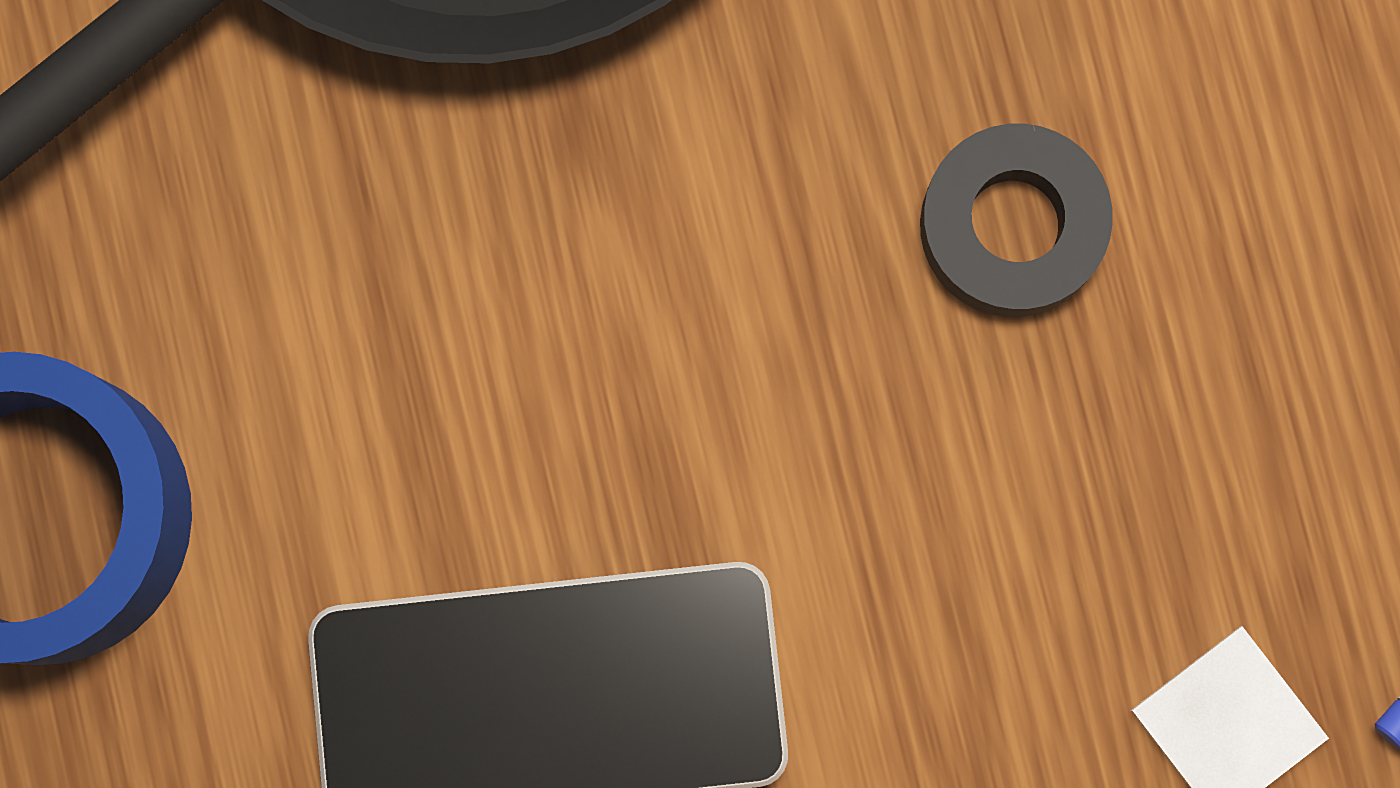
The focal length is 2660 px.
Prompt: Work out how far the tile at (1230, 719) is from the camera's viewpoint.
Response: approx. 90.5 cm

Prompt: How far from the camera would you say the phone at (555, 685) is?
Response: approx. 90.4 cm

Prompt: Camera distance of point (34, 405)?
Response: approx. 91.7 cm

Prompt: Depth to point (111, 570), please.
Response: approx. 87.0 cm

Prompt: For this image, determine the depth of point (595, 17).
Response: approx. 90.6 cm

Prompt: Give the depth of point (755, 16) relative to the camera.
Response: approx. 93.8 cm

